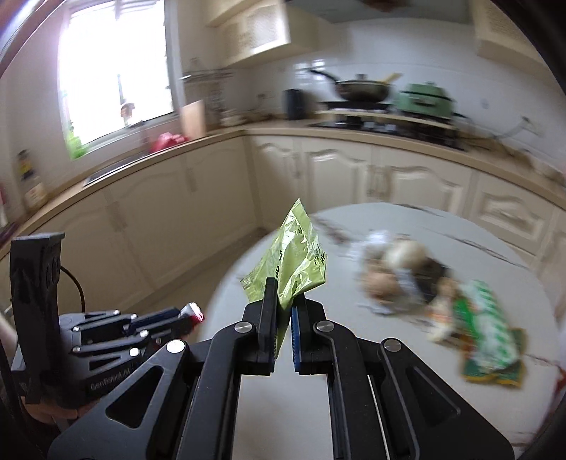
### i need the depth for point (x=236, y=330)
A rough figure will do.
Looks like 7 centimetres.

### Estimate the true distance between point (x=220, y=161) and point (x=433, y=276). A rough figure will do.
approx 117 centimetres

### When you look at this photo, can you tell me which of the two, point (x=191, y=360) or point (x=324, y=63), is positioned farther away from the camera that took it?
Point (x=324, y=63) sits farther back.

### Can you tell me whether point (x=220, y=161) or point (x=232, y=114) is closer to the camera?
It looks like point (x=220, y=161) is nearer.

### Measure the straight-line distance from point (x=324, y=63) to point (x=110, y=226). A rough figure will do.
Roughly 160 centimetres in a straight line.

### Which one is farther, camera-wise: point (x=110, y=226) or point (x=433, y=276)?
Point (x=110, y=226) is the farther one.

